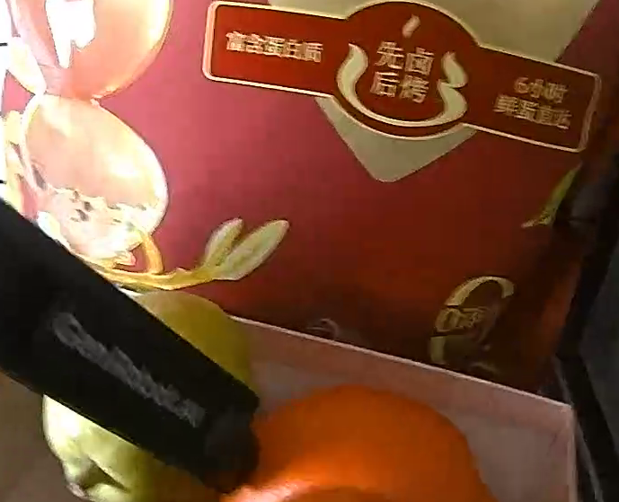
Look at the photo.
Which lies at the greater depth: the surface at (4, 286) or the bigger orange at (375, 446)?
The bigger orange at (375, 446)
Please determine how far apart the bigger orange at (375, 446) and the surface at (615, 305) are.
5.4 inches
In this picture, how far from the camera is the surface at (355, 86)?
7.6 inches
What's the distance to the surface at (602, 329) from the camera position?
10.3 inches
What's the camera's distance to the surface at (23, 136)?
10.2 inches
